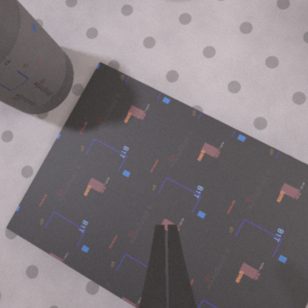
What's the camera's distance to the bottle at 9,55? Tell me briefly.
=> Looks like 7.0 inches.
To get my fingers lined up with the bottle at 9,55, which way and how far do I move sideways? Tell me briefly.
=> Roughly 3.0 inches left for the bottle at 9,55.
